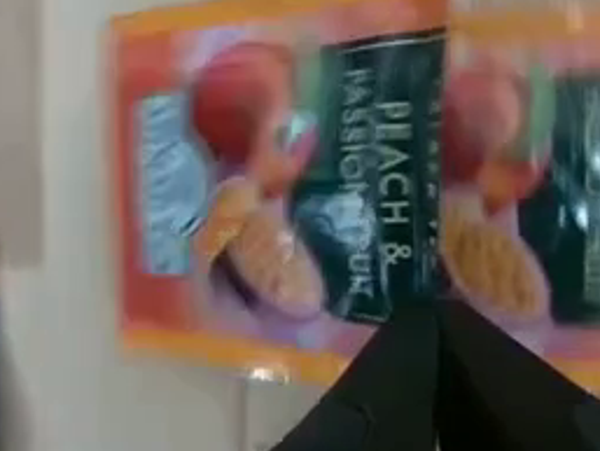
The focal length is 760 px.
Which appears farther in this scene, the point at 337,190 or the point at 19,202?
the point at 19,202

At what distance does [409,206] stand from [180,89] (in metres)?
0.051

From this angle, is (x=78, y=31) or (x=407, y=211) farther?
(x=78, y=31)

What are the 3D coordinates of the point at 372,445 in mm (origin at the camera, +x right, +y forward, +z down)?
(6, 65, 19)

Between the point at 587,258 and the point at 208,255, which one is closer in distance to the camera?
the point at 587,258

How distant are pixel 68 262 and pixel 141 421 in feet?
0.115

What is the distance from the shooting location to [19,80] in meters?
0.160

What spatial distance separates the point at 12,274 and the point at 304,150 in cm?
6.9

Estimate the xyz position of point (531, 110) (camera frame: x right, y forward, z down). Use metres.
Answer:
(0.040, 0.127, -0.020)

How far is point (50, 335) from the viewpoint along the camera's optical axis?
0.523 ft

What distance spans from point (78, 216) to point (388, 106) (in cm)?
6.8

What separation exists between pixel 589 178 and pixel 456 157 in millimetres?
23

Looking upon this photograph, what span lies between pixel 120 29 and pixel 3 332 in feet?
0.220

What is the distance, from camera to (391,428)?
6.8cm

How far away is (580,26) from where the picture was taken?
0.126m

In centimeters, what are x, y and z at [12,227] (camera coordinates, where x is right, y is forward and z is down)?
(-5.9, 16.1, 0.0)

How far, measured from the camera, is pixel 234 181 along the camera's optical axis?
0.143 m

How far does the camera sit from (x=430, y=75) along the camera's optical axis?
12.8cm

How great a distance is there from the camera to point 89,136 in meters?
0.155

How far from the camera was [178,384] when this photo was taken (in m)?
0.151

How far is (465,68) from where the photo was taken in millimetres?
130
